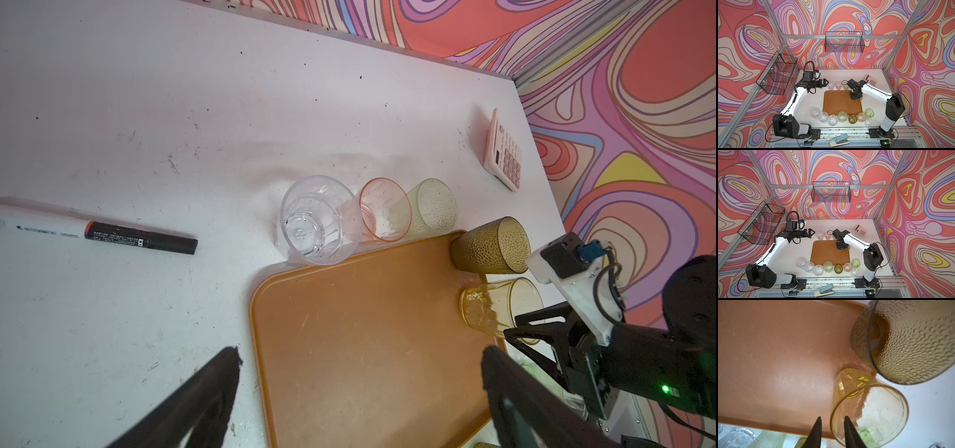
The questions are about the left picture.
Question: Given 10 centimeters, is the marker at (101, 232) nearer the camera than that? (yes/no)
Answer: no

Question: Given 88 centimeters, is the spot at (517, 90) nearer the camera than that? (yes/no)
Answer: yes

Question: Given 36 centimeters, is the spot at (628, 289) nearer the camera than that? (yes/no)
Answer: no

